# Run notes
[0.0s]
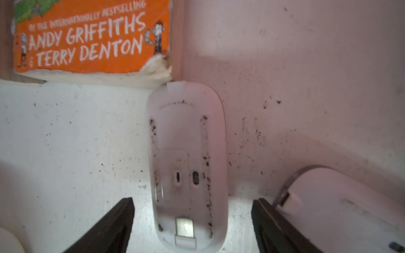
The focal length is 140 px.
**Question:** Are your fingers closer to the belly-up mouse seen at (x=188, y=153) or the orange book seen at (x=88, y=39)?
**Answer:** belly-up mouse

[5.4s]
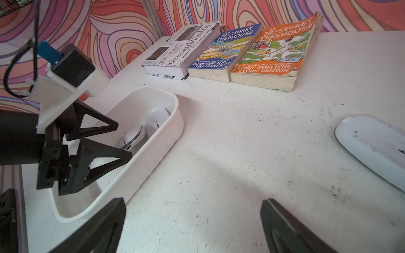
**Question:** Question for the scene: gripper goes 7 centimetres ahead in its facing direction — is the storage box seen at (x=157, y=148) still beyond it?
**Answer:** yep

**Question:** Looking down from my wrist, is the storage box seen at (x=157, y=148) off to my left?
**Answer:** yep

